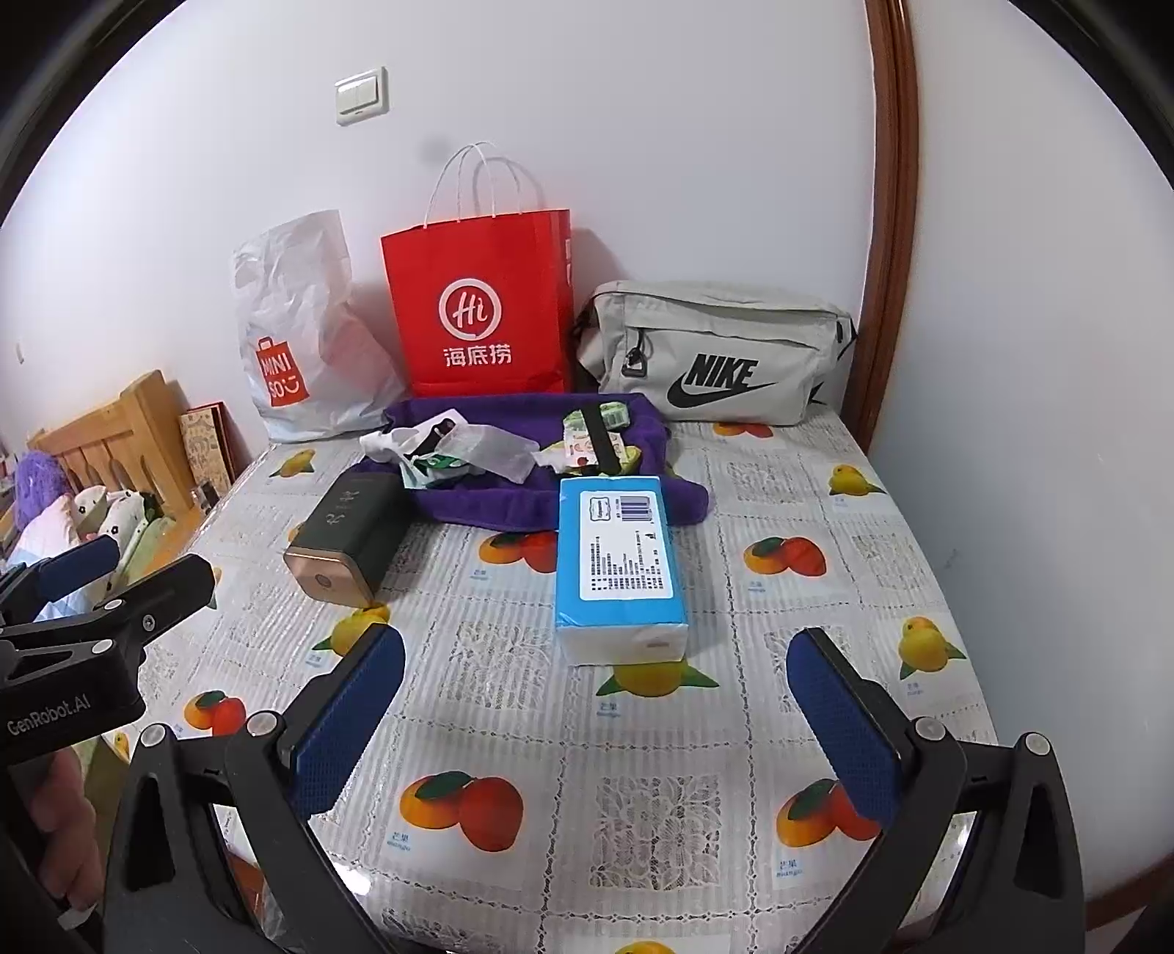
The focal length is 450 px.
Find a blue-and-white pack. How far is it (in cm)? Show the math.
Location: (617, 581)
Endpoints: (556, 571), (676, 569)
Apparent size = sqrt((676 - 556)**2 + (571 - 569)**2) = 120 px
Physical size ~ 8.7 cm
Depth = focal length * physical size / apparent size = 450 * 8.7 / 120 = 32.6 cm
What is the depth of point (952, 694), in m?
0.261
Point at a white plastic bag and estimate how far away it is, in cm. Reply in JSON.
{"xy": [320, 376], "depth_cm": 50.1}
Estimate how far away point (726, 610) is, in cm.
35.8
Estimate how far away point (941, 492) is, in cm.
51.1
